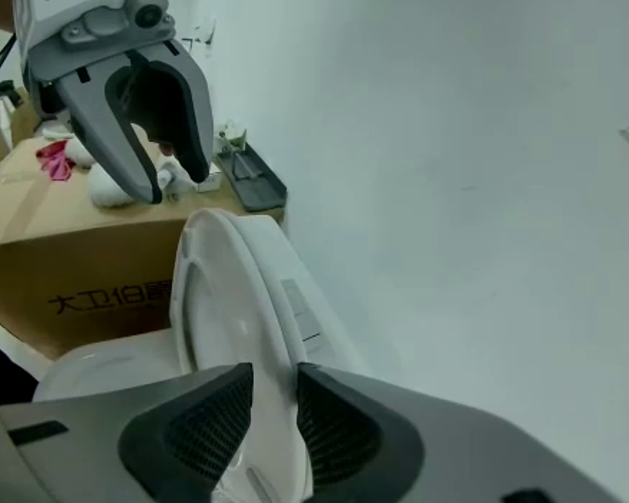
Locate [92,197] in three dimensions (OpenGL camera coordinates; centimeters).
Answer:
(-45.4, 11.8, -30.1)

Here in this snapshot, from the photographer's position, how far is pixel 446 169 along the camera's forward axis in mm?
230

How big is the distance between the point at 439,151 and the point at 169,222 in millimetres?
465

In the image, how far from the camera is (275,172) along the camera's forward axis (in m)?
0.52

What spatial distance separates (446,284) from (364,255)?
13.1cm

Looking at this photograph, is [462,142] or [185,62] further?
[462,142]

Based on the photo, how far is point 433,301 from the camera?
264 mm

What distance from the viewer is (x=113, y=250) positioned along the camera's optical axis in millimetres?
329

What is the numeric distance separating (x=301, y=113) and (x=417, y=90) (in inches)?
10.10

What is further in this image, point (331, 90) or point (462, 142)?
point (331, 90)

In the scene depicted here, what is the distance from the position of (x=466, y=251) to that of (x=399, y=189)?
0.12 m

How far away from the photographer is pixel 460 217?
0.745ft

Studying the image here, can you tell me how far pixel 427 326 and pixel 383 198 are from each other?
0.18 m

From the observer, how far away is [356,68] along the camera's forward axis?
28.7 centimetres

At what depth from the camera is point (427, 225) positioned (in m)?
0.26

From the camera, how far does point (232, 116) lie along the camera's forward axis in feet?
2.34

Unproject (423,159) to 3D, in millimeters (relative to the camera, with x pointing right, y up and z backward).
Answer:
(137, 112, -249)

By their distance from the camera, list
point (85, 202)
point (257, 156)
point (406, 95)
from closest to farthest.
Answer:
1. point (406, 95)
2. point (85, 202)
3. point (257, 156)

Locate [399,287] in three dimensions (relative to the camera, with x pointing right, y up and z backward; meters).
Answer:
(0.121, -0.050, -0.304)

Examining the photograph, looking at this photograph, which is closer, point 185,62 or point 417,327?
point 185,62

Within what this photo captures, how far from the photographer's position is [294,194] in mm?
477

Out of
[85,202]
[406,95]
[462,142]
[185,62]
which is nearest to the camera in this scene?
[185,62]

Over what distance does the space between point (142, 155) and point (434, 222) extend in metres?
0.29
